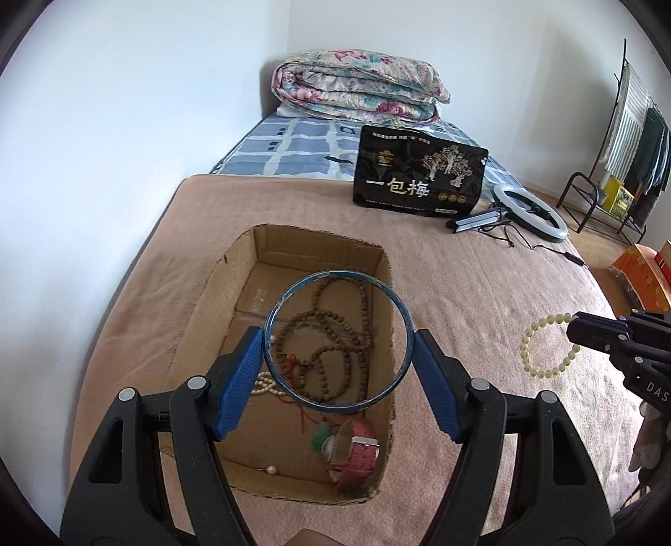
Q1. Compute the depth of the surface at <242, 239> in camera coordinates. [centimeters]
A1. ~28.3 cm

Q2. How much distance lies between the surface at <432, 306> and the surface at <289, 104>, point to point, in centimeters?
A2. ~96.1 cm

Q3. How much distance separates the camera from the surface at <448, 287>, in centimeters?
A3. ~34.3 cm

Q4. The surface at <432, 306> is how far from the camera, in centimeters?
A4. ~31.7 cm

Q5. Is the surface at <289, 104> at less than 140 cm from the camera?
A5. yes

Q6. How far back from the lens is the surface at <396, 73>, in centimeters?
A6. ~78.7 cm

